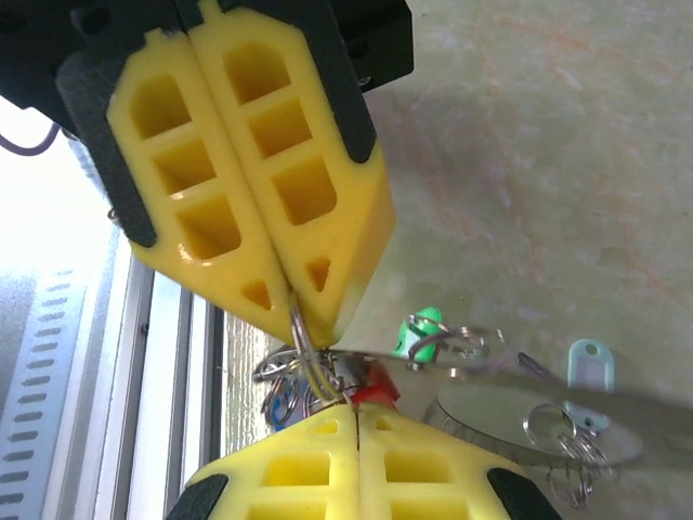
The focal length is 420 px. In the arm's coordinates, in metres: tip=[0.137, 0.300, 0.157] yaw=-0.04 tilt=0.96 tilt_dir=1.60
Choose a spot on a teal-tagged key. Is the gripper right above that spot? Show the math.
Teal-tagged key: at (591, 369)
Going straight down, the gripper lands at: (387, 469)
Offset right in the image ≈ 0.112 m
Offset up in the image ≈ 0.045 m
Image right, in the arm's axes = (cos(yaw), sin(yaw)) = (cos(-0.04), sin(-0.04)) = (0.999, -0.040)
Image up, in the arm's axes = (-sin(yaw), cos(yaw)) = (0.040, 0.999)
Move = offset right × image right + offset up × image up = 0.112 × (0.999, -0.040) + 0.045 × (0.040, 0.999) = (0.114, 0.040) m
Goal = tip + move = (0.137, 0.300) + (0.114, 0.040) = (0.251, 0.340) m
Length of the move = √(0.114² + 0.040²) = 0.121 m
Lined up (within 0.02 m)? 0.121 ≥ 0.02, so no
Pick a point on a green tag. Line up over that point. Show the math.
Green tag: at (422, 330)
Going straight down, the gripper lands at: (387, 469)
Offset right in the image ≈ 0.025 m
Offset up in the image ≈ 0.070 m
Image right, in the arm's axes = (cos(yaw), sin(yaw)) = (cos(-0.04), sin(-0.04)) = (0.999, -0.040)
Image up, in the arm's axes = (-sin(yaw), cos(yaw)) = (0.040, 0.999)
Move = offset right × image right + offset up × image up = 0.025 × (0.999, -0.040) + 0.070 × (0.040, 0.999) = (0.028, 0.069) m
Goal = tip + move = (0.137, 0.300) + (0.028, 0.069) = (0.165, 0.369) m
Length of the move = √(0.028² + 0.069²) = 0.074 m
Lined up already (within 0.02 m)? 0.074 ≥ 0.02, so no
